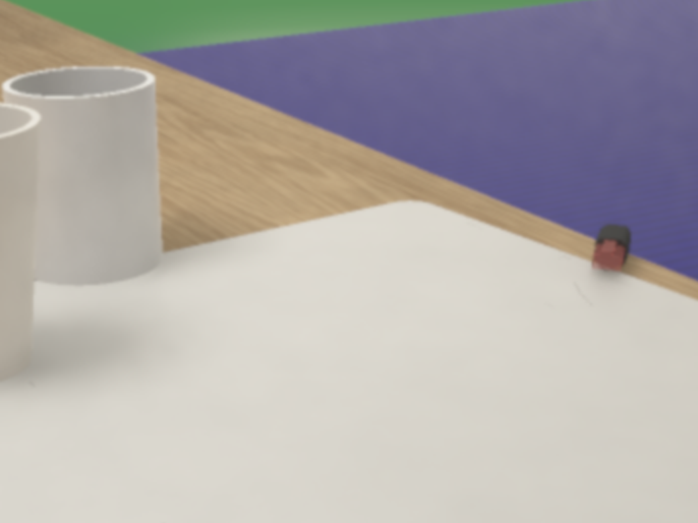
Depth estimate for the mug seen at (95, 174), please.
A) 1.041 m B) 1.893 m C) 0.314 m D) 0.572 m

D)

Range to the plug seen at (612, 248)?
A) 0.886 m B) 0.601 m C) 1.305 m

B)

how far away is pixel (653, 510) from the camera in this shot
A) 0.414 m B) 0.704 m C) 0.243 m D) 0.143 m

A)

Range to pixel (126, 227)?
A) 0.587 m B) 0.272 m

A)

